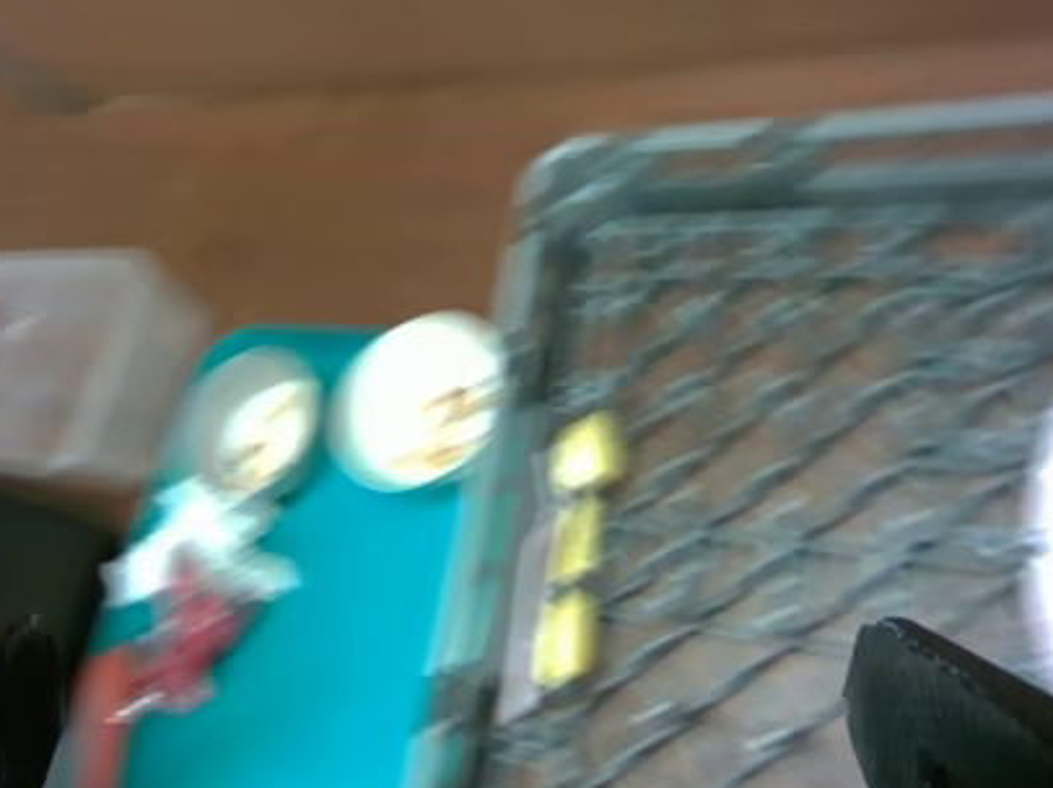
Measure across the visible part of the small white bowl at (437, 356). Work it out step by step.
Real size ≈ 11.7 cm
Edge pixels: (417, 320), (417, 486)
Size in the image = 486 - 320 = 166 px
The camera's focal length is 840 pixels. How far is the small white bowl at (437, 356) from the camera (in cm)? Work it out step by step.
Distance from the camera = focal length * real size / size in the image = 840 * 11.7 / 166 = 59.2 cm
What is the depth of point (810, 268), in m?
0.521
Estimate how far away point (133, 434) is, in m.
0.682
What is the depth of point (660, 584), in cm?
49.2
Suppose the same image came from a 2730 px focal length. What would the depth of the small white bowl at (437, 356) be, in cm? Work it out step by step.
Distance from the camera = focal length * real size / size in the image = 2730 * 11.7 / 166 = 192.4 cm
